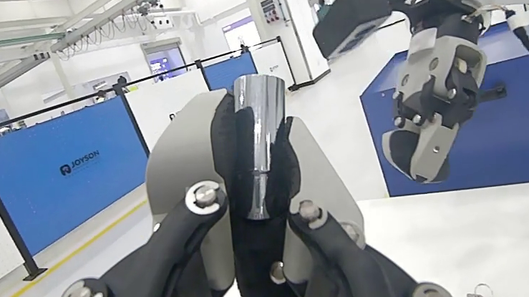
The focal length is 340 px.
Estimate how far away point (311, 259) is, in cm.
8.2
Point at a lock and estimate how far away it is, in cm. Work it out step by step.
Pixel: (257, 142)
Edges: (259, 74), (259, 219)
Span in pixels = 219 − 74 = 145 px
True span ≈ 5.0 cm
Distance = focal length × true span ÷ span in pixels = 340 × 5.0 ÷ 145 = 11.7 cm
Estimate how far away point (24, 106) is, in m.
5.714
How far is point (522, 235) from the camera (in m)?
0.488
